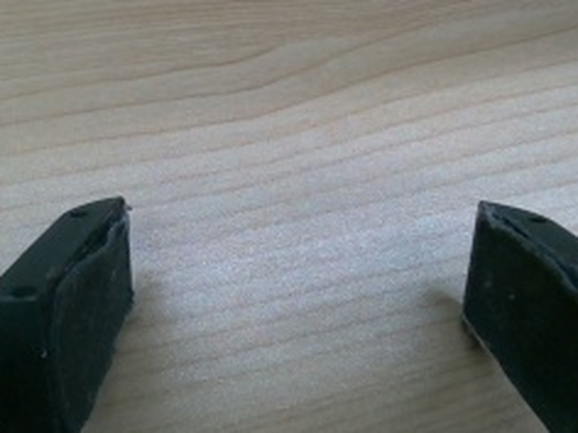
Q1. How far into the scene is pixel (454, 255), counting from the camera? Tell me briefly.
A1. 11.7 centimetres.

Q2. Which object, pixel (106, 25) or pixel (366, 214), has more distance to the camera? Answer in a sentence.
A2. The more distant is pixel (106, 25).

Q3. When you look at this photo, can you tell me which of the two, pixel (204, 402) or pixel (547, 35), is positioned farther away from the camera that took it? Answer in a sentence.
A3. That would be pixel (547, 35).

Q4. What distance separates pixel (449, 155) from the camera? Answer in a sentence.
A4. The depth is 12.9 centimetres.

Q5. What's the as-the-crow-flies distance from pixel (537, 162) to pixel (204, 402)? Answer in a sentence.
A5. It's about 9.3 centimetres.

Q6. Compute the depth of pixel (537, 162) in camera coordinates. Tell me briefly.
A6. About 13.0 centimetres from the camera.

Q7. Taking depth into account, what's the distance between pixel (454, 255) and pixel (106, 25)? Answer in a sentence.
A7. That's roughly 10.8 centimetres.

